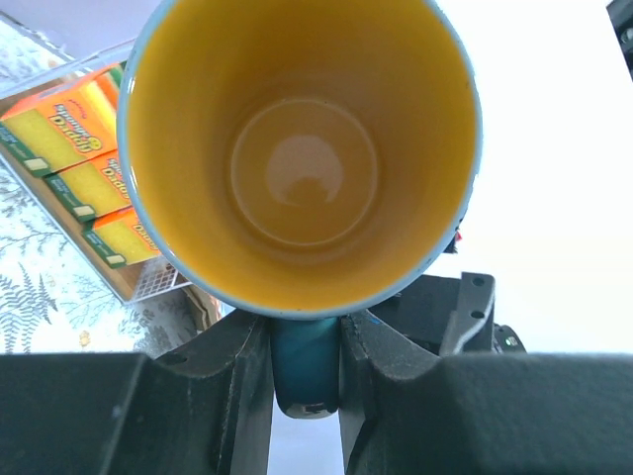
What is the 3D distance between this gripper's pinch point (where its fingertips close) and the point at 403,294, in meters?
0.15

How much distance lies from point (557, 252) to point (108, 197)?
31.86 inches

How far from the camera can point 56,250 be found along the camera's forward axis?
47.0cm

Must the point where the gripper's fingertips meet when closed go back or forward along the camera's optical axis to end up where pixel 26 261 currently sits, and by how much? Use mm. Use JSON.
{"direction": "forward", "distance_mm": 272}

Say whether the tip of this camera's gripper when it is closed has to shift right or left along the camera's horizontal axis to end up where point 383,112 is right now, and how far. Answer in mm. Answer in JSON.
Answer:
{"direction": "right", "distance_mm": 25}

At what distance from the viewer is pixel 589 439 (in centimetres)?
3.0

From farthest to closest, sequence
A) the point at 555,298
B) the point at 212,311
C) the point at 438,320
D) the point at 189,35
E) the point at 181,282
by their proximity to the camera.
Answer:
1. the point at 555,298
2. the point at 212,311
3. the point at 181,282
4. the point at 438,320
5. the point at 189,35

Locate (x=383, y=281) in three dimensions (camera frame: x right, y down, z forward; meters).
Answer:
(0.019, 0.010, 0.097)

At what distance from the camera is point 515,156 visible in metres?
0.77

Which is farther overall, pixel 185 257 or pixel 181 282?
pixel 181 282

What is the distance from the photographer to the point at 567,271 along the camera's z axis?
77.2 cm

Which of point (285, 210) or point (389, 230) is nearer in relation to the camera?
point (389, 230)

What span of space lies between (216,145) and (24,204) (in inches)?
17.15

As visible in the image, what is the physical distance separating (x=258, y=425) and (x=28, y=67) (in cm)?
62.8

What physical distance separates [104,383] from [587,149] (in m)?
0.95

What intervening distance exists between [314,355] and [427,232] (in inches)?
1.87

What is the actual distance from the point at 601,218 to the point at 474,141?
867 millimetres

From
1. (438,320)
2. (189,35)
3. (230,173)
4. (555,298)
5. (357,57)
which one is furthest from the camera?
(555,298)

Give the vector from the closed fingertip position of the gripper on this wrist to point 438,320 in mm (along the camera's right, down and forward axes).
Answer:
(88, 35, 108)

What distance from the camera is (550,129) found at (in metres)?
0.77

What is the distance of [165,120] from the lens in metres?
0.10

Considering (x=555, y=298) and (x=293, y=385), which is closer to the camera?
(x=293, y=385)

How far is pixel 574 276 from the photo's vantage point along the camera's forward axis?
77.1 centimetres

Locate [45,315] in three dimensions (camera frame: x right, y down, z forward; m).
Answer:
(-0.292, 0.082, 0.426)

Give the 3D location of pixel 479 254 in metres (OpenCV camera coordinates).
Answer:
(0.345, 0.028, 0.783)

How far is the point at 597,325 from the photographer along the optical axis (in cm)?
77.1

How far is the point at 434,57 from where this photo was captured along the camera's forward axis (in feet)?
0.32
